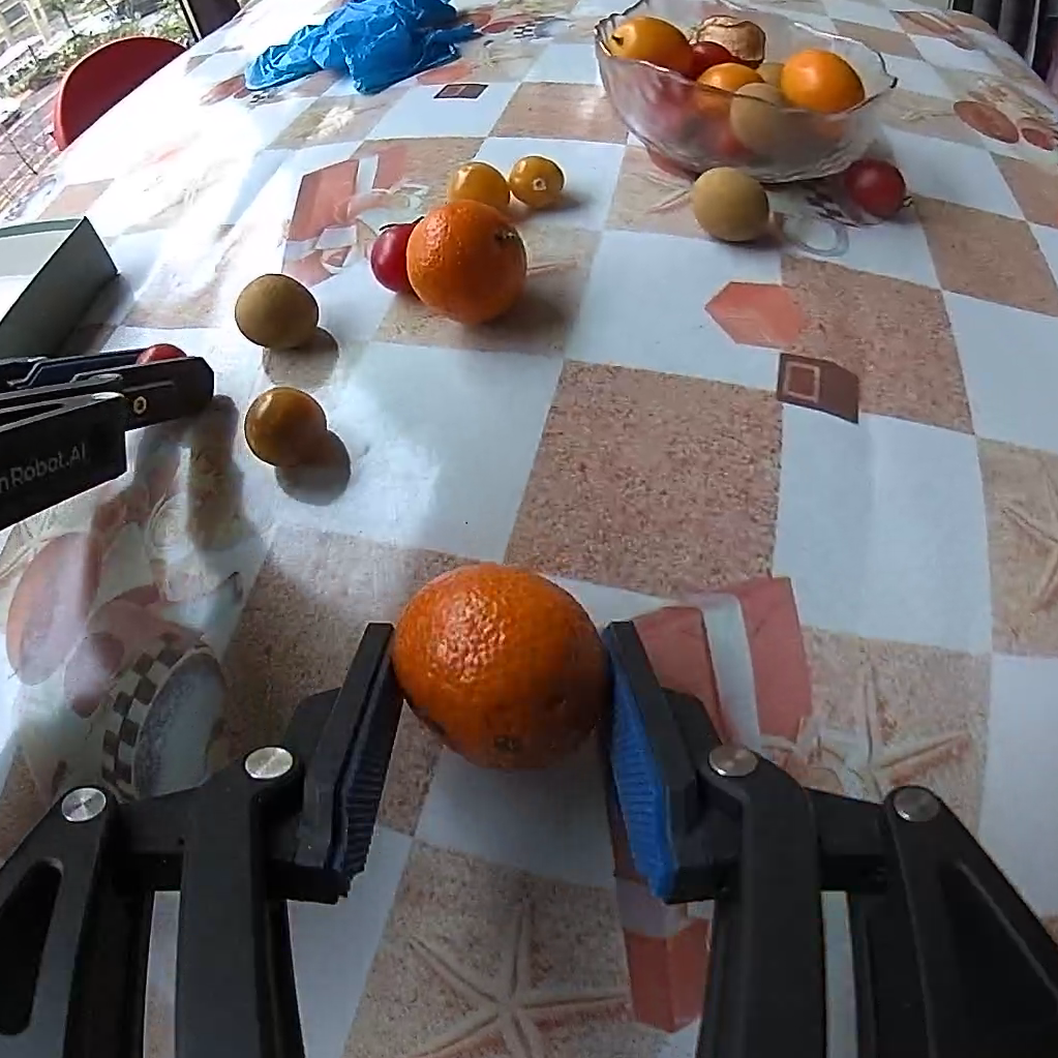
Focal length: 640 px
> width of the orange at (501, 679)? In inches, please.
roughly 1.3 inches
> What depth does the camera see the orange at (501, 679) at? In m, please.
The depth is 0.093 metres.
